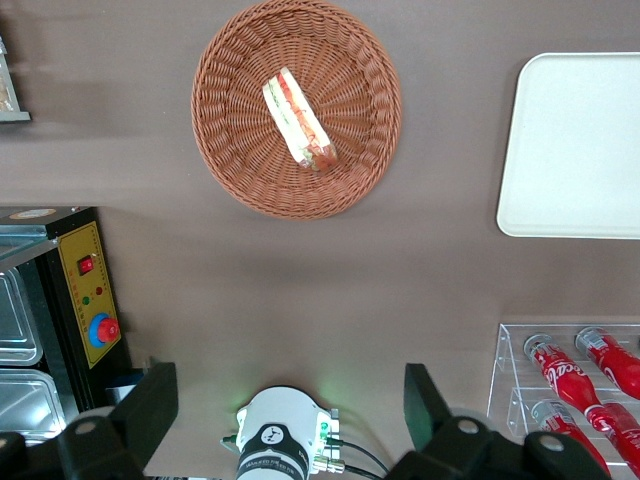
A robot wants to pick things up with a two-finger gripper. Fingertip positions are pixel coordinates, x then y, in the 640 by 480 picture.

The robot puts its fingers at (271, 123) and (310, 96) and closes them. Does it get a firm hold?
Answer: Yes

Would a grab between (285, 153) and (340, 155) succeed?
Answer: Yes

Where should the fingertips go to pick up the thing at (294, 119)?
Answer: [[283, 156], [329, 119]]

